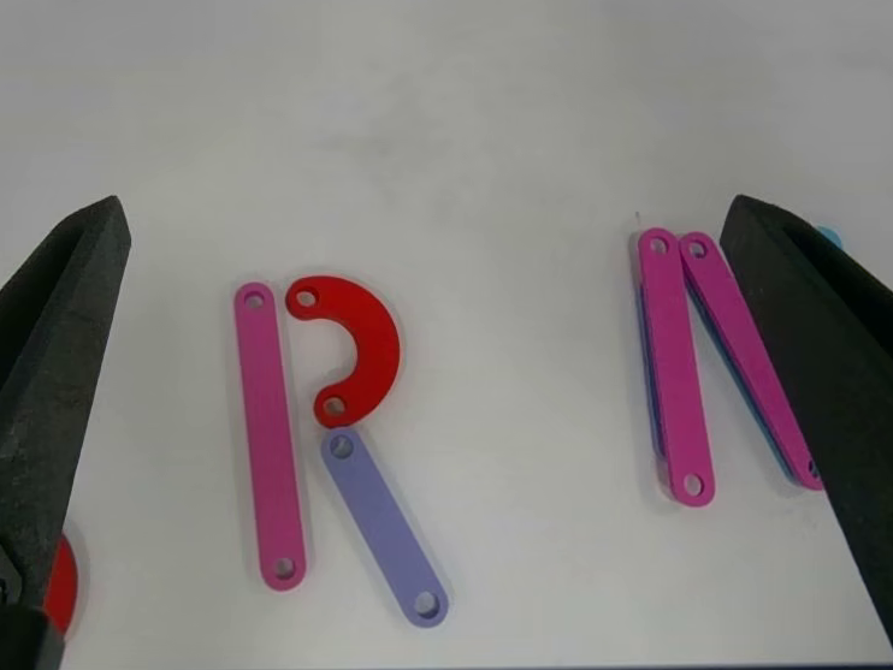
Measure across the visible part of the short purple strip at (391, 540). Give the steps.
Actual size: about 8.8 cm
Opposite edges: (331, 430), (437, 625)
Size in the image = sqrt((437 - 331)^2 + (625 - 430)^2) = 222 px
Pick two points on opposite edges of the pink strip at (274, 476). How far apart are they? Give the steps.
Actual size: about 13.0 cm
Opposite edges: (254, 281), (286, 591)
Size in the image = sqrt((286 - 254)^2 + (591 - 281)^2) = 312 px
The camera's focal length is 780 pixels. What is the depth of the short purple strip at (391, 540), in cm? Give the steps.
Distance from the camera = focal length * actual size / size in the image = 780 * 8.8 / 222 = 30.9 cm
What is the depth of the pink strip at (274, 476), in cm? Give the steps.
Distance from the camera = focal length * actual size / size in the image = 780 * 13.0 / 312 = 32.5 cm
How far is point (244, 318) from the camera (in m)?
0.344
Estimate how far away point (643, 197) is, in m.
0.401
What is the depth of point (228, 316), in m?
0.350
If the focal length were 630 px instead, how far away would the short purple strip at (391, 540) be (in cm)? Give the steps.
Distance from the camera = focal length * actual size / size in the image = 630 * 8.8 / 222 = 25.0 cm
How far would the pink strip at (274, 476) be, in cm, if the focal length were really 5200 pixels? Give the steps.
Distance from the camera = focal length * actual size / size in the image = 5200 * 13.0 / 312 = 216.7 cm
